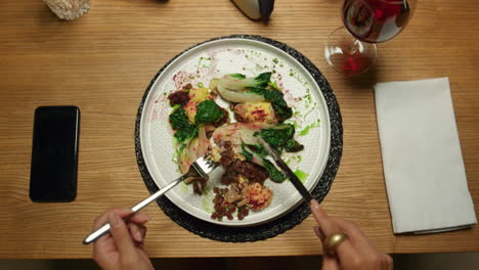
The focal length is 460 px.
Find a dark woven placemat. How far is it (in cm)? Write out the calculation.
Location: (274, 223)
Opposite edges: (180, 225), (334, 98)
Size in the image = sqrt((334 - 180)^2 + (225 - 98)^2) = 200 px
Actual size ≈ 29.7 cm
Distance from the camera = focal length * actual size / size in the image = 460 * 29.7 / 200 = 68.3 cm
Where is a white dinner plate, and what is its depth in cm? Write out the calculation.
Location: (250, 66)
Opposite edges: (141, 122), (328, 122)
Size in the image = 328 - 141 = 187 px
Actual size ≈ 28.9 cm
Distance from the camera = focal length * actual size / size in the image = 460 * 28.9 / 187 = 71.1 cm
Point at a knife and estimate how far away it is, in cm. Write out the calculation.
Location: (288, 172)
Opposite edges: (260, 137), (310, 201)
Size in the image = sqrt((310 - 260)^2 + (201 - 137)^2) = 81 px
Actual size ≈ 11.0 cm
Distance from the camera = focal length * actual size / size in the image = 460 * 11.0 / 81 = 62.5 cm
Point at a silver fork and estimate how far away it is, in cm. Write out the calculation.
Location: (192, 172)
Opposite edges: (83, 242), (211, 161)
Size in the image = sqrt((211 - 83)^2 + (242 - 161)^2) = 151 px
Actual size ≈ 21.8 cm
Distance from the camera = focal length * actual size / size in the image = 460 * 21.8 / 151 = 66.4 cm
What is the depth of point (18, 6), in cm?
78.9
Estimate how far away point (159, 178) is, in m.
0.695
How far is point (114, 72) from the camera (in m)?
0.758
